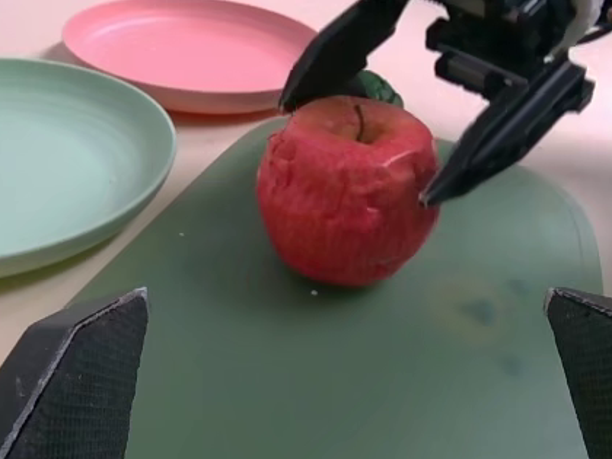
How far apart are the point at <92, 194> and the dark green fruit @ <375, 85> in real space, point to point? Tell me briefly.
Somewhere around 157 mm.
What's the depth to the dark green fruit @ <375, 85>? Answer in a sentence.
It's about 309 mm away.
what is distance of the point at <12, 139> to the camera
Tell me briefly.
319 mm, roughly.
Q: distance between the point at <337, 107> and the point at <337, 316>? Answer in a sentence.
They're about 87 mm apart.
